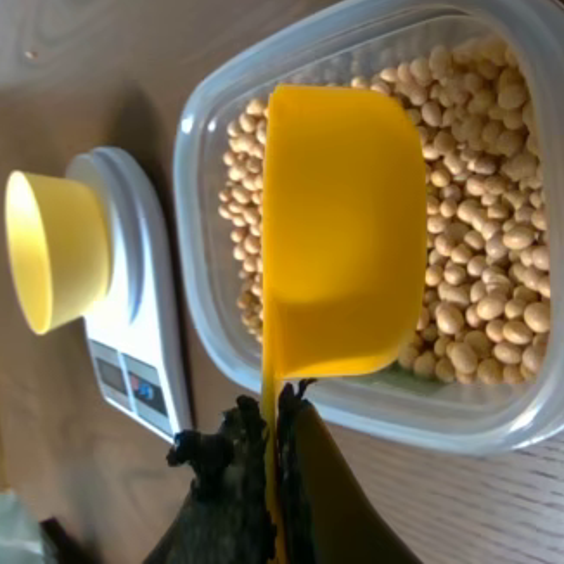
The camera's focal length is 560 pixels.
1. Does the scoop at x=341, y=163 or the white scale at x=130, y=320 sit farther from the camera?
white scale
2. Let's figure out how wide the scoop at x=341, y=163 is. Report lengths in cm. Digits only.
3.0
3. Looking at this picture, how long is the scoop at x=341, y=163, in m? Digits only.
0.055
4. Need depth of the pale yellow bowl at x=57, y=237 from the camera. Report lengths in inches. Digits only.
14.3
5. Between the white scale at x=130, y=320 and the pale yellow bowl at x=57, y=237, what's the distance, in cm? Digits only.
8.4
